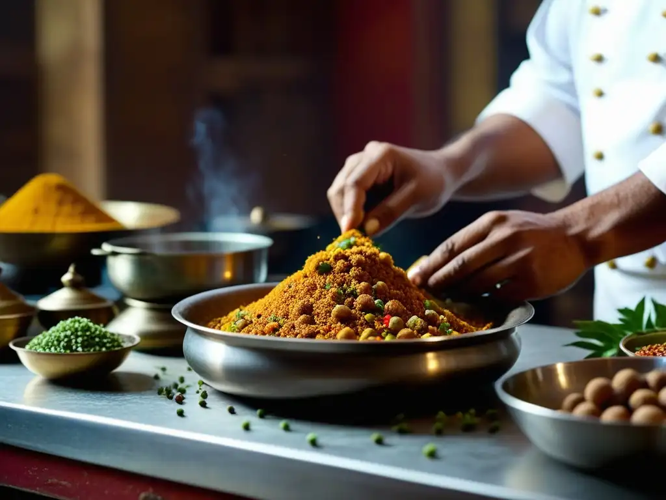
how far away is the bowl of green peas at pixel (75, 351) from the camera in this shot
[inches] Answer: 55.8 in.
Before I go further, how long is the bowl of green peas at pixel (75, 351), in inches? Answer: 5.2 in.
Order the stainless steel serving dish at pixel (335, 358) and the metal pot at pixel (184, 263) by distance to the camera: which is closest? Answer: The stainless steel serving dish.
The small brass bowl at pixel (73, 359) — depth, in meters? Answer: 1.398 m.
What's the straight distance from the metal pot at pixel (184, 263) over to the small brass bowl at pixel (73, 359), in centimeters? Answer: 21.5 cm.
